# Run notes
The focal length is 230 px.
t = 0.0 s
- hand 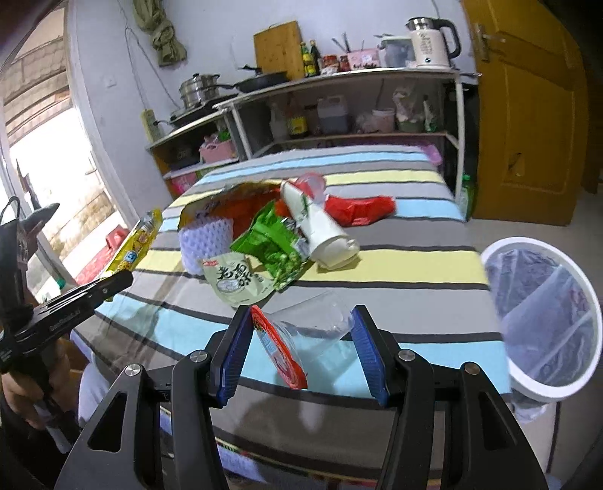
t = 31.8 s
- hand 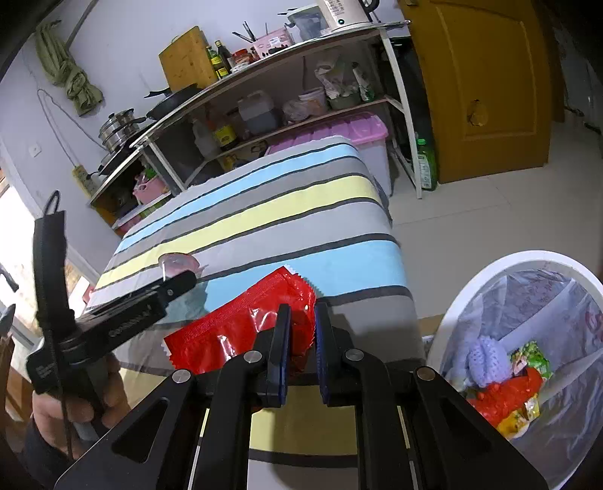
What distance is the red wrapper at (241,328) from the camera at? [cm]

The camera is 13 centimetres from the red wrapper at (241,328).

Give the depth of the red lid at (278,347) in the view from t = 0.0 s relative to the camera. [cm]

Somewhere near 9 centimetres.

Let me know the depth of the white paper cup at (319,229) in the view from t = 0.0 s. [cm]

About 19 centimetres.

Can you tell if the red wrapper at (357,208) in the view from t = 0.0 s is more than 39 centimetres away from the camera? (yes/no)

no

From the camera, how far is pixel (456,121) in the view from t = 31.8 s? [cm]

About 67 centimetres from the camera.

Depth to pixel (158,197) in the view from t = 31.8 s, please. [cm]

Close to 97 centimetres.

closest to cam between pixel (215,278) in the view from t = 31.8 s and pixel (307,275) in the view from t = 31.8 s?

Pixel (307,275) in the view from t = 31.8 s is nearer the lens.

